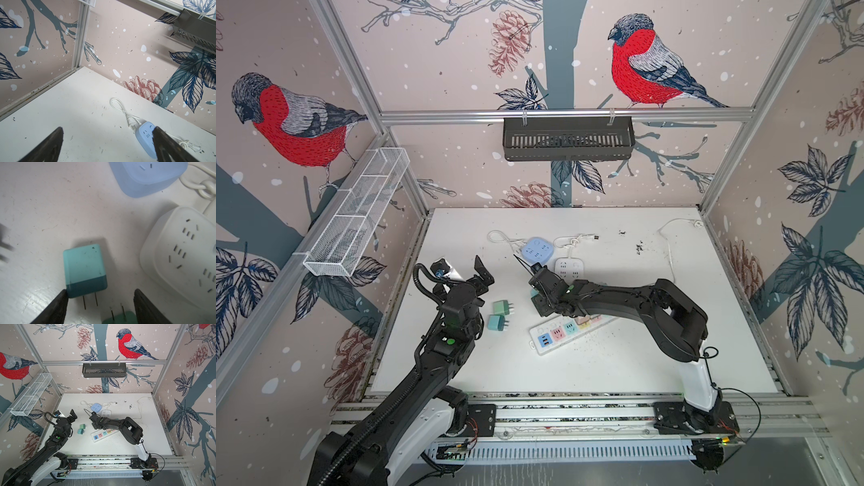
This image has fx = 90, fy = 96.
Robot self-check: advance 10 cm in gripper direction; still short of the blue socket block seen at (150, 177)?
nope
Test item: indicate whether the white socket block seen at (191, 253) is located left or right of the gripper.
right
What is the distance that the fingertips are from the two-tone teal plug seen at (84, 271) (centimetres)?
2.7
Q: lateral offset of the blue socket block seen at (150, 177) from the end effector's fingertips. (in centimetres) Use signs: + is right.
6.3
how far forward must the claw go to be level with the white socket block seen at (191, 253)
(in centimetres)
2.4
